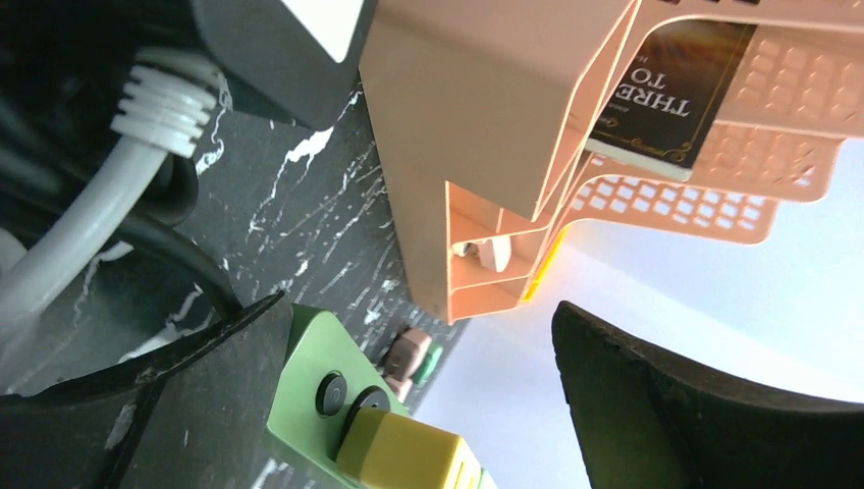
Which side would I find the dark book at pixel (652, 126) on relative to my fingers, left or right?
right
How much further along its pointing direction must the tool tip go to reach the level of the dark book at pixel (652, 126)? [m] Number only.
0.159
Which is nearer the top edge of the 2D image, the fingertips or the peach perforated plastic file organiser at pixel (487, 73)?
the peach perforated plastic file organiser at pixel (487, 73)
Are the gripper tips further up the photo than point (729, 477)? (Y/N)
Y
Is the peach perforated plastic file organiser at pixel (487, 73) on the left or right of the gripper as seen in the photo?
right
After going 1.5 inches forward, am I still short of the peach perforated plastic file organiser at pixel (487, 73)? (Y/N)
Y
